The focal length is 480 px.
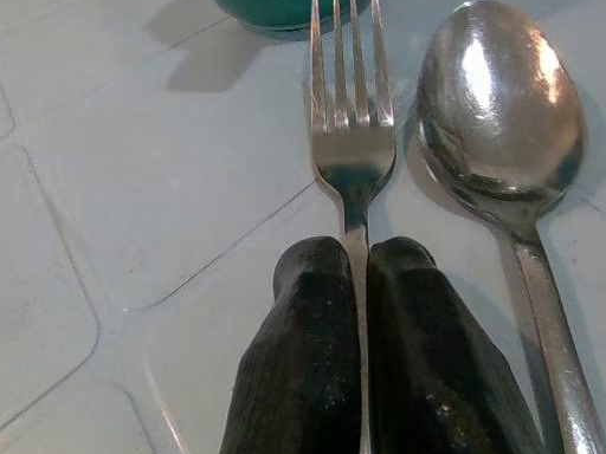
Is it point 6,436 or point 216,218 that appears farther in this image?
point 216,218

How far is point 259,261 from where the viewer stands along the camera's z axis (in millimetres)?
116

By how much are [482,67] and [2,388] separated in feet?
0.434

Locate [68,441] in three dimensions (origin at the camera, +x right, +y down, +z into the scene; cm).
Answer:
(-4.7, 4.3, 9.5)

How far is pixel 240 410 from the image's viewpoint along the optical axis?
6.2cm

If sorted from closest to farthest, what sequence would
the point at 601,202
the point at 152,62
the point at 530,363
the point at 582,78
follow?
the point at 530,363, the point at 601,202, the point at 582,78, the point at 152,62

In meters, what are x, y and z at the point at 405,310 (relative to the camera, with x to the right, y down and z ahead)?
(0.016, 0.013, 0.072)

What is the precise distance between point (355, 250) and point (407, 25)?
104 millimetres

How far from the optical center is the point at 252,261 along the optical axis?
117mm

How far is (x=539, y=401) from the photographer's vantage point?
83 mm

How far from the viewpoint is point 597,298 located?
0.313ft

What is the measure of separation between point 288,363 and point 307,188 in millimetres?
72

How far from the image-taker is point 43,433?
97mm

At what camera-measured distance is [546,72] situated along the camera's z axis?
116 mm

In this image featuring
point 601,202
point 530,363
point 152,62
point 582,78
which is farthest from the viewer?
point 152,62

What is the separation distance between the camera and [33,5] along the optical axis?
0.879ft

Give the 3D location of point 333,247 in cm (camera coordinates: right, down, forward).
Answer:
(0.7, 0.5, 10.5)

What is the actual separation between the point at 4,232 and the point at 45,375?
55 millimetres

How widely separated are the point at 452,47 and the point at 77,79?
15.1 centimetres

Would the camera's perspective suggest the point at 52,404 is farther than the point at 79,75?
No

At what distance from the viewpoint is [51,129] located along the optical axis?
17.4 centimetres

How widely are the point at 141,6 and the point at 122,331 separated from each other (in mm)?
189

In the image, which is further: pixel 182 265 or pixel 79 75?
pixel 79 75
